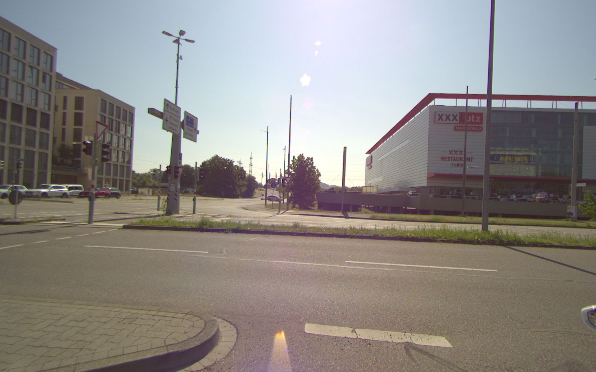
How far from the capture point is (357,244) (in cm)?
850

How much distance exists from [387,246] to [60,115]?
85.8 meters

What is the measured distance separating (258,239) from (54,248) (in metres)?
4.69

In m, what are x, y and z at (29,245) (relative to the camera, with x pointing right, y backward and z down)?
(-6.22, -7.02, 1.26)

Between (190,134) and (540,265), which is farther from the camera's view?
(190,134)

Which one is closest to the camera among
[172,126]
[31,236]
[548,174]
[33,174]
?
[31,236]

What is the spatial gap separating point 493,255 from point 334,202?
39.7 metres

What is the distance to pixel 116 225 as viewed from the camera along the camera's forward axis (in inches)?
442

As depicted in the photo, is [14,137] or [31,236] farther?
[14,137]

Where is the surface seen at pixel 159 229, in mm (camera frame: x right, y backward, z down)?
(-4753, -10340, 1354)

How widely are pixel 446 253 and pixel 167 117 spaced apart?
17109 mm

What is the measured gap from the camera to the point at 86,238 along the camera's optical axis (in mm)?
8210

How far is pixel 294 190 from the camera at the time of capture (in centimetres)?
4561

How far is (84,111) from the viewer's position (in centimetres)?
6976

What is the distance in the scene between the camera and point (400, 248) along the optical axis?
324 inches

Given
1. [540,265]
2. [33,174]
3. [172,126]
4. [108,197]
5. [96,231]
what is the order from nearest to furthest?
1. [540,265]
2. [96,231]
3. [172,126]
4. [108,197]
5. [33,174]

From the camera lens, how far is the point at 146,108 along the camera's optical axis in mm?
17175

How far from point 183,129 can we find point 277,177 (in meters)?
10.8

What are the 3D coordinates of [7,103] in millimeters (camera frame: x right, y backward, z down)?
(-47192, -49236, -13190)

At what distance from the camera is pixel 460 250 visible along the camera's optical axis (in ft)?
26.6

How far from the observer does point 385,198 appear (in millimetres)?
36935

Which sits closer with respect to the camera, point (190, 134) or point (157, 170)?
point (190, 134)

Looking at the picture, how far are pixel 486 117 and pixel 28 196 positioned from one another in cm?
3643
